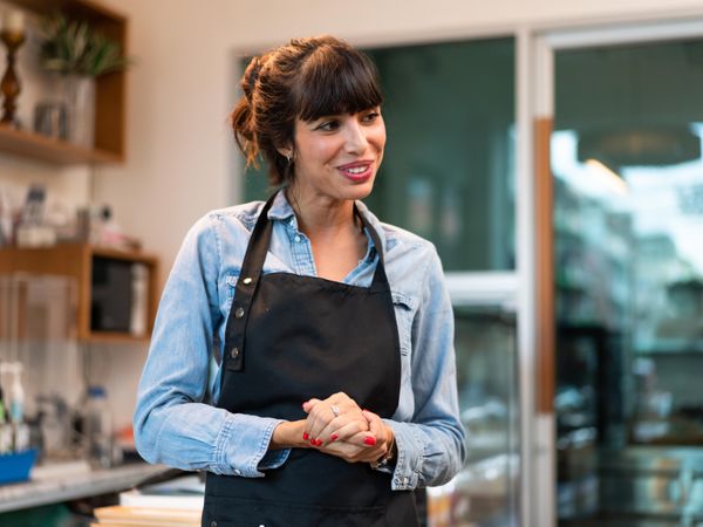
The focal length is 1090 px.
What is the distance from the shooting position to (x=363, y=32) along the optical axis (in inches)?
159

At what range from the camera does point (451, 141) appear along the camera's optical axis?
13.0 ft

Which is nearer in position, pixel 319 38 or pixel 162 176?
pixel 319 38

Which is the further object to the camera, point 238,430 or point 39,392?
point 39,392

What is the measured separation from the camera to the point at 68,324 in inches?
144

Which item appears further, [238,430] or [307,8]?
[307,8]

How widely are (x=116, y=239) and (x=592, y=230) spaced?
1.68 metres

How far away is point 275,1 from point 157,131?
2.24 ft

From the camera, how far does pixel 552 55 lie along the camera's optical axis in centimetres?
389

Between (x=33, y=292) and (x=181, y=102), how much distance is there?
106 cm

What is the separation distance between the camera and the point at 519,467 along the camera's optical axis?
12.0 ft

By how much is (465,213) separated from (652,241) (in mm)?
657

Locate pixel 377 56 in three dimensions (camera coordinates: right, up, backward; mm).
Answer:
(99, 777, -4093)

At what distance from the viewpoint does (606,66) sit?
12.5 ft

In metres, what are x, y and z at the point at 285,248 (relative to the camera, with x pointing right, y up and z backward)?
(-0.09, 0.02, -1.43)

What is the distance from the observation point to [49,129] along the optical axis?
12.6ft

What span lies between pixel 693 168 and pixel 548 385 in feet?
2.91

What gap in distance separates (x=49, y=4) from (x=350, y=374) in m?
3.01

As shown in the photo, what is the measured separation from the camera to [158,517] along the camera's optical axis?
183 centimetres

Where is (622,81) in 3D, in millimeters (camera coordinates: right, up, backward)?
(941, 632, -3777)

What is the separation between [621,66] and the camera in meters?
3.79
